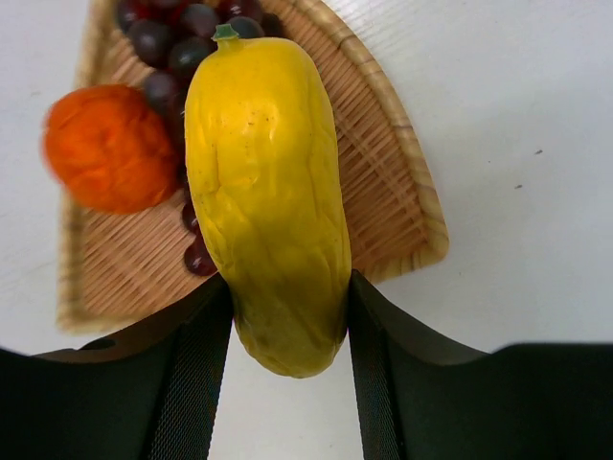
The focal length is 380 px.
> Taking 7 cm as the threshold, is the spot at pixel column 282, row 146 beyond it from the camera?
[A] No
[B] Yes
B
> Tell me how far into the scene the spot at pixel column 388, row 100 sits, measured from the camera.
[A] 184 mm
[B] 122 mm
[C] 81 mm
A
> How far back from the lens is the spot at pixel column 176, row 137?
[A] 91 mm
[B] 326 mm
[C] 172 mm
C
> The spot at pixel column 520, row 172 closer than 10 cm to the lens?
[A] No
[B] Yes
A
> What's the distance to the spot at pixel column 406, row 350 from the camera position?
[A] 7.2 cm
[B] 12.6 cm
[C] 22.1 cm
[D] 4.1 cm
A
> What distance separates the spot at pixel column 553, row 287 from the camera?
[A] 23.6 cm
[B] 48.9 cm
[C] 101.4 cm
A
